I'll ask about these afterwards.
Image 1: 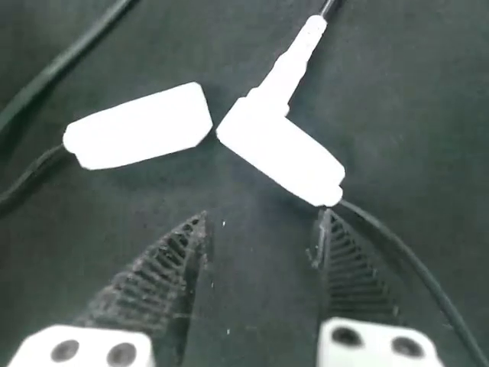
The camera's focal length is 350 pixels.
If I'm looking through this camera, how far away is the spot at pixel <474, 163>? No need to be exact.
156 mm

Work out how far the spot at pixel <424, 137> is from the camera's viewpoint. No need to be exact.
153 mm

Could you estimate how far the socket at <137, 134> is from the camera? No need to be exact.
125 mm

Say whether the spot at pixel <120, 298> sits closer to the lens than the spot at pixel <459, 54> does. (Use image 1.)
Yes

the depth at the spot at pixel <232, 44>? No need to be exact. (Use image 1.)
143 mm

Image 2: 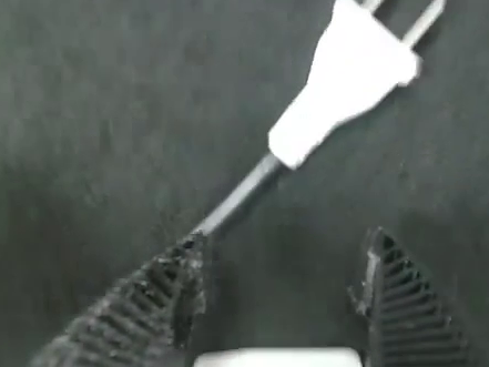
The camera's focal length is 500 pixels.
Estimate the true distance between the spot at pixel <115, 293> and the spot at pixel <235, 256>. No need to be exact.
47 mm

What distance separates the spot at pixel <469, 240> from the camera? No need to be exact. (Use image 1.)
166 mm

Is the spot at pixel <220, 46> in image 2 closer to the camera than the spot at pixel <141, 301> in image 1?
No

